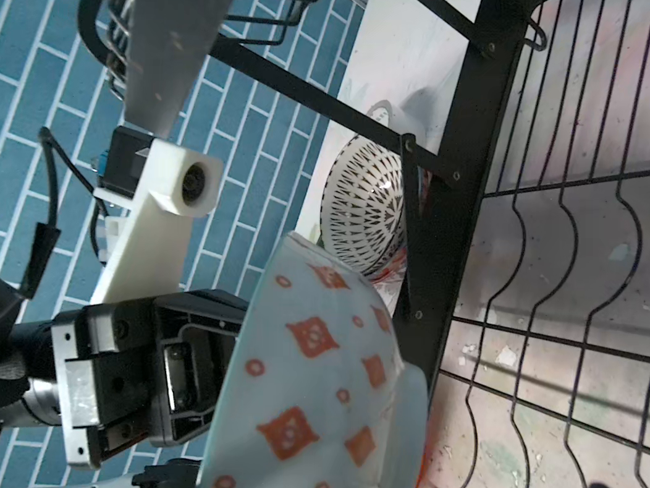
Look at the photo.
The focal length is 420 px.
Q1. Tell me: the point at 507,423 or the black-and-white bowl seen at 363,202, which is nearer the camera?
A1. the point at 507,423

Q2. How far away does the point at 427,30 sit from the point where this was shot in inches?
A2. about 20.8 inches

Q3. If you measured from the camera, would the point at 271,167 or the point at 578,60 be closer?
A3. the point at 578,60

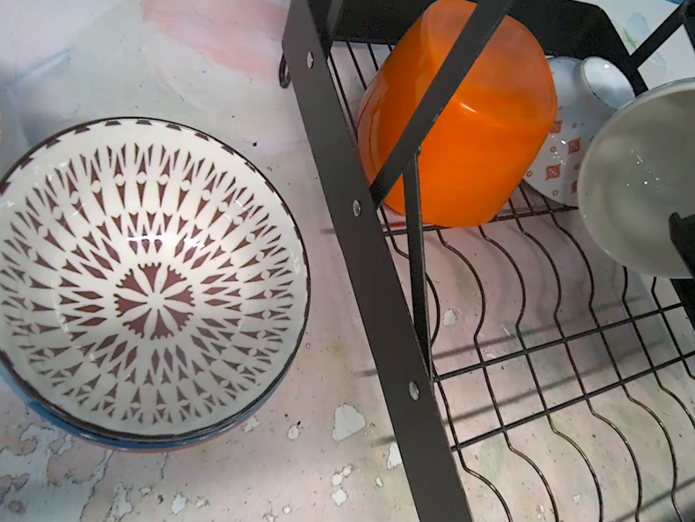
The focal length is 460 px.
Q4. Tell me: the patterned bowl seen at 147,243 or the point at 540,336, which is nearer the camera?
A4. the patterned bowl seen at 147,243

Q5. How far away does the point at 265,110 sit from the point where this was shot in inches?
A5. about 13.1 inches

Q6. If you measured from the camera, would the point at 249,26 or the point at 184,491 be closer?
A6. the point at 184,491

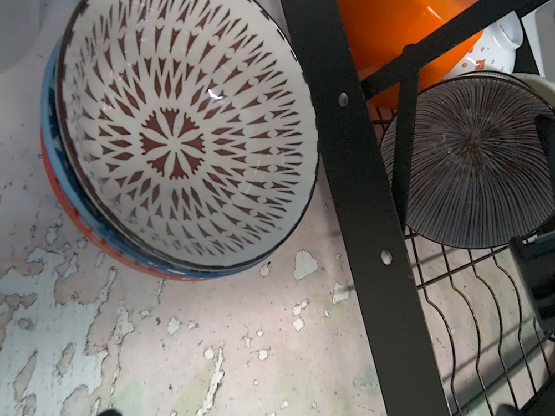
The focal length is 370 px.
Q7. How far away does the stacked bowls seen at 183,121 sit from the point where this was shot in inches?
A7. about 7.6 inches

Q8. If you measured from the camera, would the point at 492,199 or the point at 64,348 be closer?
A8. the point at 64,348

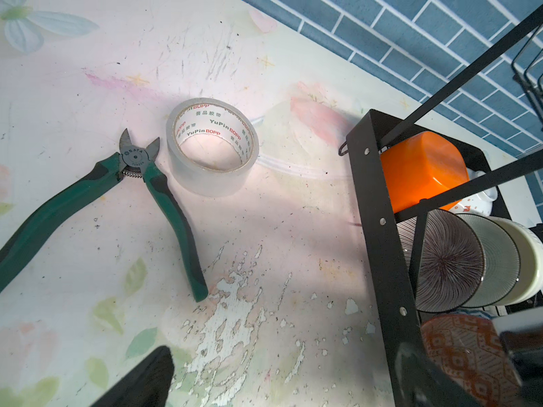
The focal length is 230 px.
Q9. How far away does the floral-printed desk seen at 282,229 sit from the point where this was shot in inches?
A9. about 11.1 inches

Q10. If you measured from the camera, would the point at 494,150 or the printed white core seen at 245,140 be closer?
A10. the printed white core seen at 245,140

